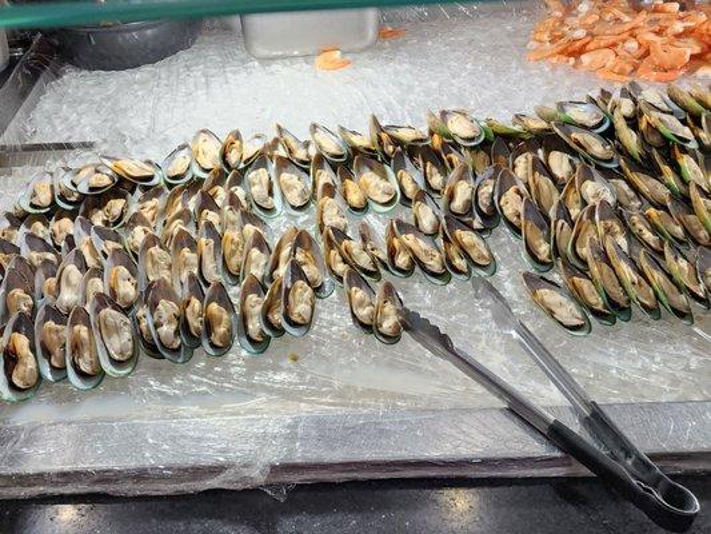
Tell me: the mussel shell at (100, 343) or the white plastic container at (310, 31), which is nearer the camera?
The mussel shell
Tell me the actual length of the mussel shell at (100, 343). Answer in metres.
About 0.08 meters
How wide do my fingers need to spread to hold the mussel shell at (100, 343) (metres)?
About 0.04 meters
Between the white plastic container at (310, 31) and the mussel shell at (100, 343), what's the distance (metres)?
About 0.72 meters
